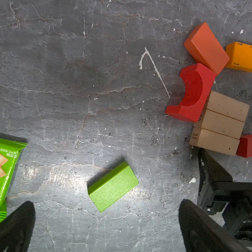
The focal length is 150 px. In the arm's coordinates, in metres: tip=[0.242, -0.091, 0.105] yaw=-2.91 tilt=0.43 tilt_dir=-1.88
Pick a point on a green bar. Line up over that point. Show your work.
Green bar: pixel (112, 186)
Going straight down, the gripper lands at: (88, 160)
Error right in the picture ≈ 0.028 m
Error up in the picture ≈ -0.029 m
Picture right, in the arm's axes = (cos(yaw), sin(yaw)) = (cos(-2.91), sin(-2.91)) = (-0.973, -0.230)
Picture up, in the arm's axes = (-sin(yaw), cos(yaw)) = (0.230, -0.973)
Move = error right × picture right + error up × picture up = 0.028 × (-0.973, -0.230) + (-0.029) × (0.230, -0.973) = (-0.034, 0.022) m
New position = tip + move = (0.242, -0.091) + (-0.034, 0.022) = (0.208, -0.069) m
Length of the move = √((-0.034)² + 0.022²) = 0.040 m
Lined up already (within 0.02 m)? 0.040 ≥ 0.02, so no
